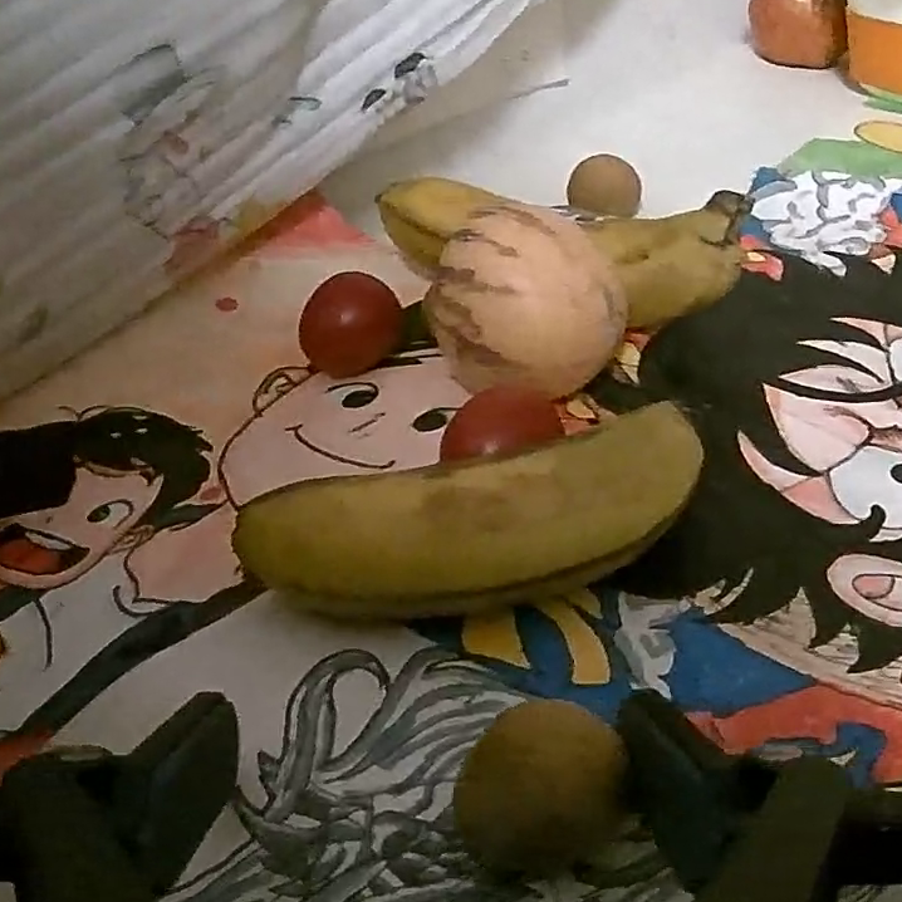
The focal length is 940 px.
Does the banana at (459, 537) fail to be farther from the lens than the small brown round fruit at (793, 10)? yes
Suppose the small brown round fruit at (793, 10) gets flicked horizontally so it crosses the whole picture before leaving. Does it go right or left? left
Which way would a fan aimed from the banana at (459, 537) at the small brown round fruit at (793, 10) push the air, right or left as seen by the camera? right
